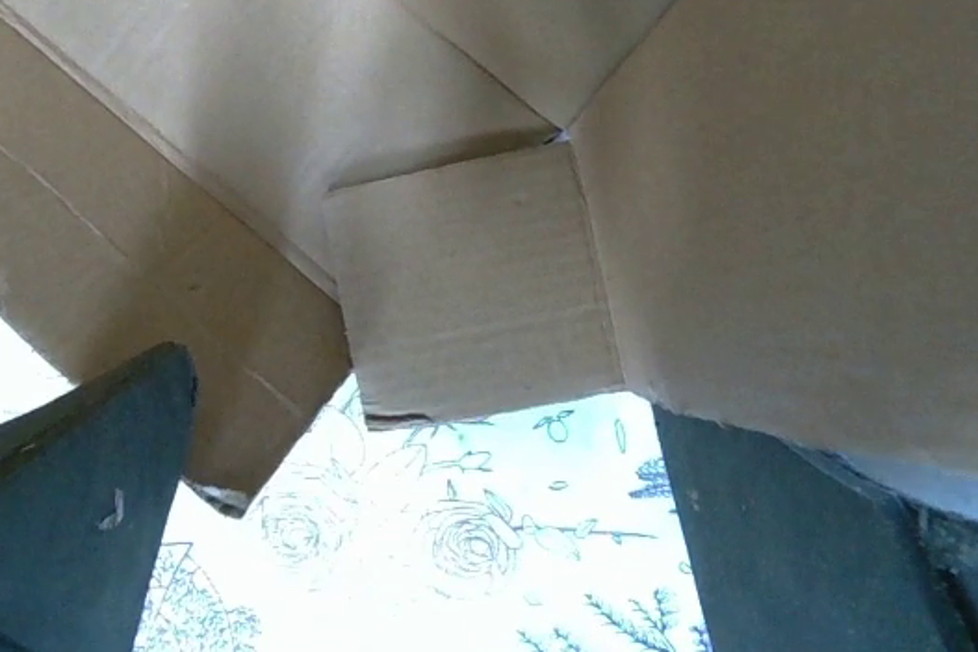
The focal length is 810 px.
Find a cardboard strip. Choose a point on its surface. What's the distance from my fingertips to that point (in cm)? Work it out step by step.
Where the fingertips would meet: at (421, 351), depth ≈ 14.9 cm
Cardboard strip: at (468, 281), depth ≈ 16.2 cm
Forward = object depth - fingertip depth = 16.2 - 14.9 = 1.3 cm
Right of the fingertips ≈ 0.9 cm
Down from the fingertips ≈ -1.2 cm
Total distance = √(forward² + right² + down²) = √(1.3² + 0.9² + (-1.2)²) = 2.0 cm
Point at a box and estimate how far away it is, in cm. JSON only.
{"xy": [218, 56], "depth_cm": 17.9}
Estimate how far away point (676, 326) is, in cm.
12.3
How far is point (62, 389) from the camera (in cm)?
20.4
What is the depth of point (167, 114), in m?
0.176
